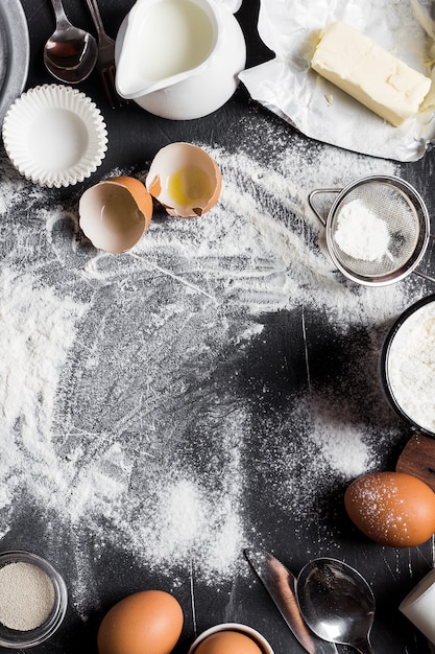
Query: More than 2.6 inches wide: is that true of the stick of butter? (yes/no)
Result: No
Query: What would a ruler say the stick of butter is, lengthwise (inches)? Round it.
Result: 3 inches
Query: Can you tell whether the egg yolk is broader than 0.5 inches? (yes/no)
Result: Yes
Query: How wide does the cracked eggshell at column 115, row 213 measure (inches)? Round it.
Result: 2 inches
